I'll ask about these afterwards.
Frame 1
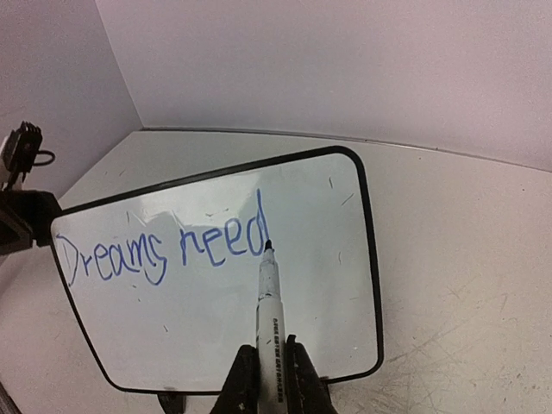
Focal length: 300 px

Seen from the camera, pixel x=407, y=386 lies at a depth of 243 mm.
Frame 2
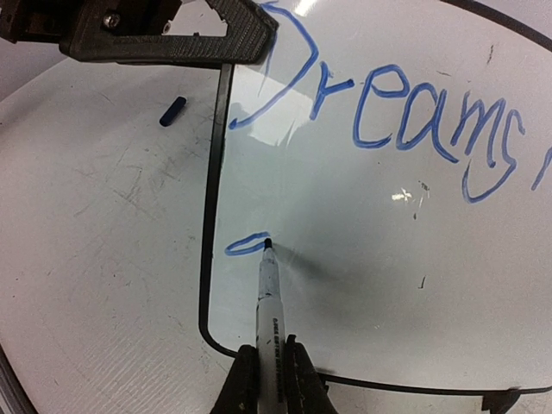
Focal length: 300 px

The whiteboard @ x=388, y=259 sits 125 mm from the camera.
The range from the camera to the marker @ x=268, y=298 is 108 mm.
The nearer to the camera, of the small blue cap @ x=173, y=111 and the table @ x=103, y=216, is the table.
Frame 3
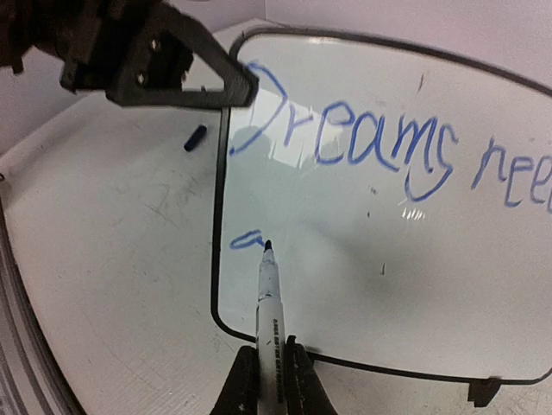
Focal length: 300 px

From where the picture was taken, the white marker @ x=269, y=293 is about 110 mm away.
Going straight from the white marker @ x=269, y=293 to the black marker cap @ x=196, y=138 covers 307 mm.
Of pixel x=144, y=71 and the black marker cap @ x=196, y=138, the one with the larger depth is the black marker cap @ x=196, y=138.
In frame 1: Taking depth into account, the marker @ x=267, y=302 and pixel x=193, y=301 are 152 mm apart.
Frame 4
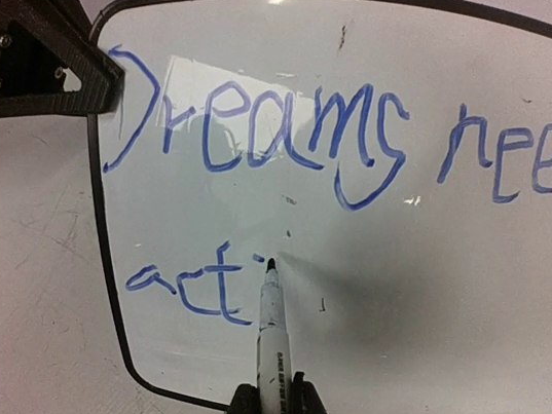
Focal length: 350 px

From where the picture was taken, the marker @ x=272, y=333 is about 103 mm away.
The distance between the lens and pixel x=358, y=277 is 138 mm.
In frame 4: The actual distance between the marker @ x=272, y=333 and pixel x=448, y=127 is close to 92 mm.
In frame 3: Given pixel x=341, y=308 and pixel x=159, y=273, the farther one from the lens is pixel x=159, y=273.
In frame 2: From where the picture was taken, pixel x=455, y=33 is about 86 mm away.
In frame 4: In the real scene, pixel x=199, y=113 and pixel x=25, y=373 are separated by 243 mm, point to point.
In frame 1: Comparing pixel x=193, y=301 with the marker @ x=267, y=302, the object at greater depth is pixel x=193, y=301.
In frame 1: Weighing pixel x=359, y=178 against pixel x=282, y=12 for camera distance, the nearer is pixel x=359, y=178.
